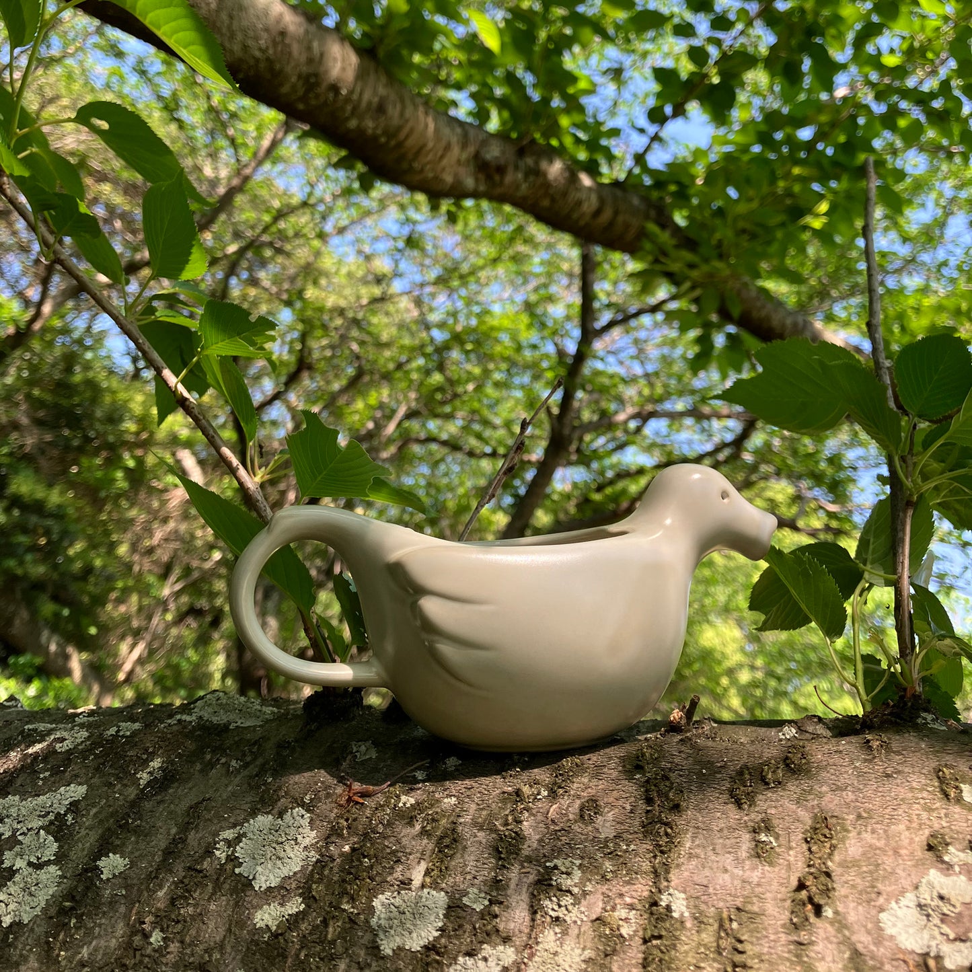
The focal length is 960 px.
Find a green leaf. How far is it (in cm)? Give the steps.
Position in the image: (244, 533)
Opposite edges: (173, 471), (313, 599)
Apparent size = sqrt((313 - 173)**2 + (599 - 471)**2) = 190 px
Physical size ~ 7.0 cm
Depth = focal length * physical size / apparent size = 960 * 7.0 / 190 = 35.4 cm
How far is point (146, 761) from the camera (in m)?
0.344
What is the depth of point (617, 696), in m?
0.328
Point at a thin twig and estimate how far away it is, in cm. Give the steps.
Position in the image: (895, 478)
Opposite edges: (864, 159), (907, 661)
Apparent size = sqrt((907 - 864)**2 + (661 - 159)**2) = 504 px
Physical size ~ 19.4 cm
Depth = focal length * physical size / apparent size = 960 * 19.4 / 504 = 37.0 cm
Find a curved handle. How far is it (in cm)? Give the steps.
Position in the image: (247, 613)
Opposite edges: (266, 525), (317, 685)
Apparent size = sqrt((317 - 266)**2 + (685 - 525)**2) = 168 px
Physical size ~ 5.9 cm
Depth = focal length * physical size / apparent size = 960 * 5.9 / 168 = 33.7 cm
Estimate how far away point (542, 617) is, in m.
0.321
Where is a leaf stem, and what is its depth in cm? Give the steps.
Position in the image: (857, 646)
Opposite edges: (861, 578), (863, 711)
Apparent size = sqrt((863 - 861)**2 + (711 - 578)**2) = 133 px
Physical size ~ 4.8 cm
Depth = focal length * physical size / apparent size = 960 * 4.8 / 133 = 34.6 cm
